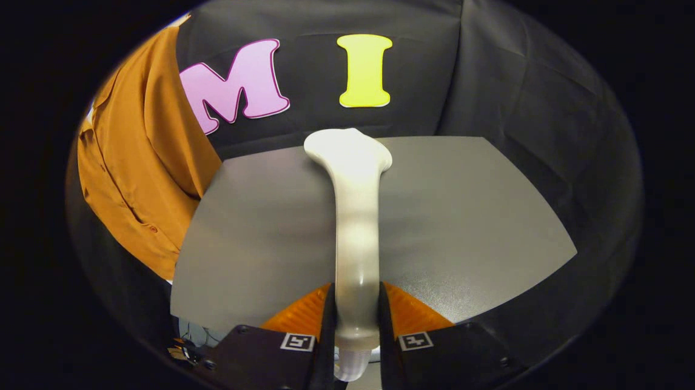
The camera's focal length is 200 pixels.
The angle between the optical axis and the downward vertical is 42°.
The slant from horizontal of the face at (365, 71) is 87°.
